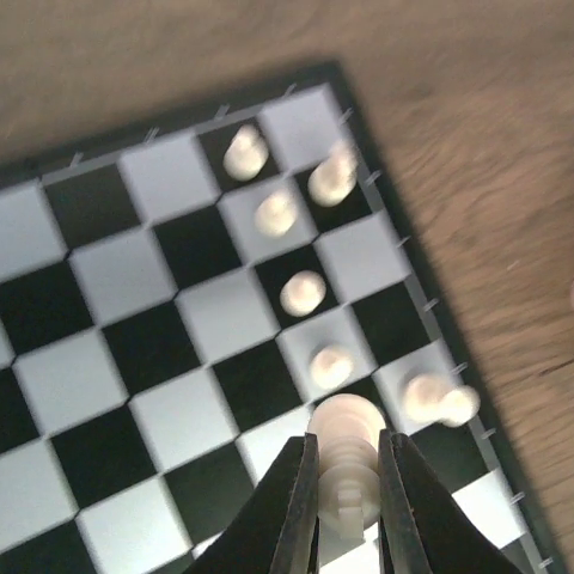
I'm curious how long the small pawn at (244, 158) is. 0.024 m.
Determine the physical width of the small pawn at (244, 158). 0.016 m.
How much distance separates the camera from the board? 0.185 m.
